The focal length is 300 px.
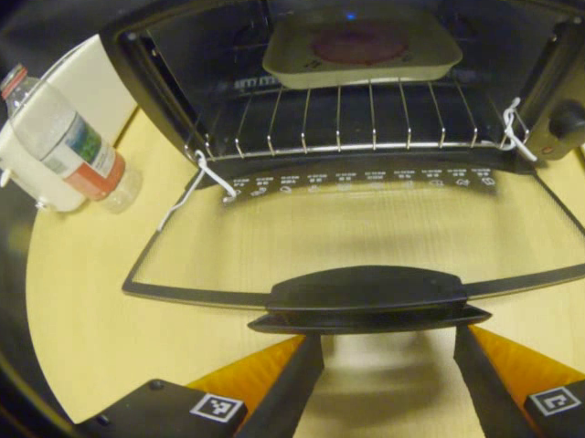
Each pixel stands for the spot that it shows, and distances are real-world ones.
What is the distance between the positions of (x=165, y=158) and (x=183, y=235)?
4.91 inches

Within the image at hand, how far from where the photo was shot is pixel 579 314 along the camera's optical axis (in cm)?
13.1

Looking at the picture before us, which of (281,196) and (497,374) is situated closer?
(497,374)

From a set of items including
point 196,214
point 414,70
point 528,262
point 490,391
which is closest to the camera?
point 490,391

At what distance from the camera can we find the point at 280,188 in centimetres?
24.3

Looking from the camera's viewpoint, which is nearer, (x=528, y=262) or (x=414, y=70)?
(x=528, y=262)

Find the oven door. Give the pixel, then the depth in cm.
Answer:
(361, 234), 20.9 cm

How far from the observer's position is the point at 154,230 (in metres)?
0.267

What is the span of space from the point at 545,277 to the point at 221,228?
0.261 meters

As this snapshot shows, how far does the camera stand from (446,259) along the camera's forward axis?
18.4 centimetres

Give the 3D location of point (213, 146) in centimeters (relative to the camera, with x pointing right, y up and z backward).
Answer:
(-7.2, 6.9, -24.2)

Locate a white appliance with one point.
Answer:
(18, 176)

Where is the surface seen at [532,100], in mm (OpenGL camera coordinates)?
(163, 98, -139)

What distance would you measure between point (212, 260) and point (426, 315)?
0.174m

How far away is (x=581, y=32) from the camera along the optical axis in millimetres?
71

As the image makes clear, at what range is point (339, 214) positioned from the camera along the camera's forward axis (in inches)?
8.68

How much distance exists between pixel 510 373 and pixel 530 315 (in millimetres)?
117

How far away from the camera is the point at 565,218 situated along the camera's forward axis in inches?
6.53

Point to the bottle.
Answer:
[63, 144]

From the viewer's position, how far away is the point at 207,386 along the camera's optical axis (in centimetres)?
9.5
